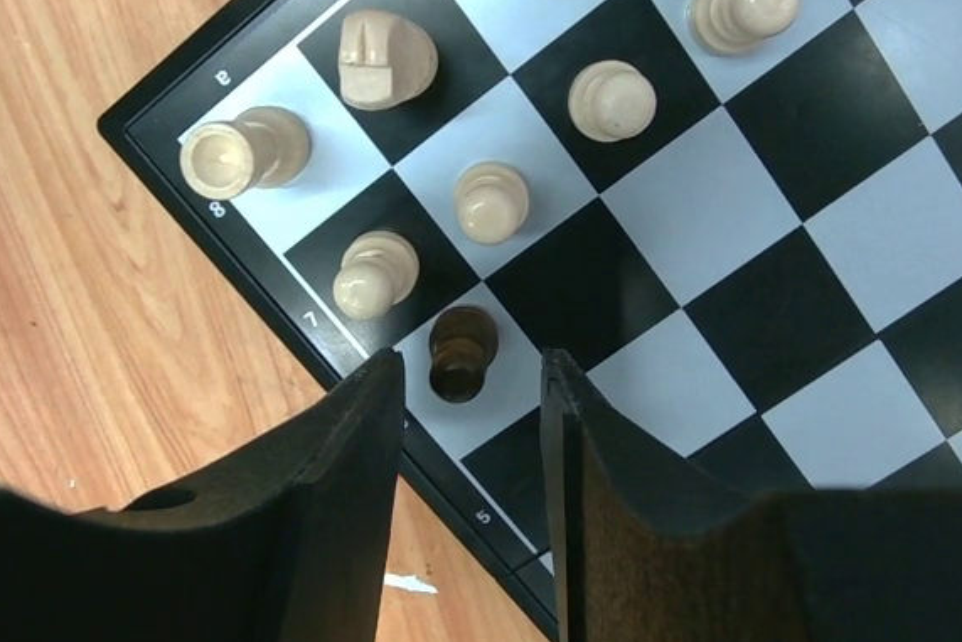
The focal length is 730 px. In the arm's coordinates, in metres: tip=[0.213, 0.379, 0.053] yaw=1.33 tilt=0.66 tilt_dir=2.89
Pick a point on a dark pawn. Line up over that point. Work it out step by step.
Dark pawn: at (464, 329)
Spot straight below the gripper: (471, 365)
Error right in the image ≈ -0.001 m
Error up in the image ≈ 0.006 m
Image right, in the arm's axes = (cos(yaw), sin(yaw)) = (cos(1.33), sin(1.33)) = (0.238, 0.971)
Image up, in the arm's axes = (-sin(yaw), cos(yaw)) = (-0.971, 0.238)
Move = error right × image right + error up × image up = -0.001 × (0.238, 0.971) + 0.006 × (-0.971, 0.238) = (-0.006, 0.000) m
Goal = tip + move = (0.213, 0.379) + (-0.006, 0.000) = (0.207, 0.379) m
Length of the move = √((-0.006)² + 0.000²) = 0.006 m
Already lined up (within 0.02 m)? 0.006 < 0.02, so yes
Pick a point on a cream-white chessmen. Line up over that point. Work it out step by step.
Cream-white chessmen: at (241, 155)
Spot straight below the gripper: (471, 365)
Error right in the image ≈ -0.039 m
Error up in the image ≈ 0.044 m
Image right, in the arm's axes = (cos(yaw), sin(yaw)) = (cos(1.33), sin(1.33)) = (0.238, 0.971)
Image up, in the arm's axes = (-sin(yaw), cos(yaw)) = (-0.971, 0.238)
Move = error right × image right + error up × image up = -0.039 × (0.238, 0.971) + 0.044 × (-0.971, 0.238) = (-0.052, -0.027) m
Goal = tip + move = (0.213, 0.379) + (-0.052, -0.027) = (0.161, 0.352) m
Length of the move = √((-0.052)² + (-0.027)²) = 0.059 m
Already lined up (within 0.02 m)? 0.059 ≥ 0.02, so no
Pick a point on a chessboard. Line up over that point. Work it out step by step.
Chessboard: at (871, 278)
Spot straight below the gripper: (471, 365)
Error right in the image ≈ 0.088 m
Error up in the image ≈ 0.015 m
Image right, in the arm's axes = (cos(yaw), sin(yaw)) = (cos(1.33), sin(1.33)) = (0.238, 0.971)
Image up, in the arm's axes = (-sin(yaw), cos(yaw)) = (-0.971, 0.238)
Move = error right × image right + error up × image up = 0.088 × (0.238, 0.971) + 0.015 × (-0.971, 0.238) = (0.006, 0.089) m
Goal = tip + move = (0.213, 0.379) + (0.006, 0.089) = (0.219, 0.468) m
Length of the move = √(0.006² + 0.089²) = 0.089 m
Already lined up (within 0.02 m)? 0.089 ≥ 0.02, so no
